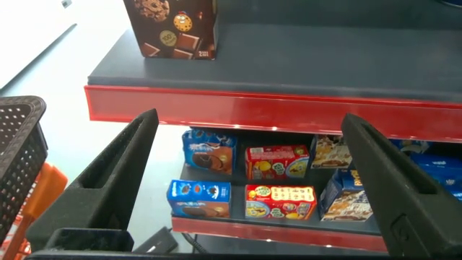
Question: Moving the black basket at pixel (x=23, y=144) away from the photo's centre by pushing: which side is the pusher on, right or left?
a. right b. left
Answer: a

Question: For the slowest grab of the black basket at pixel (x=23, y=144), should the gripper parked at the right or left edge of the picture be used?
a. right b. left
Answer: a

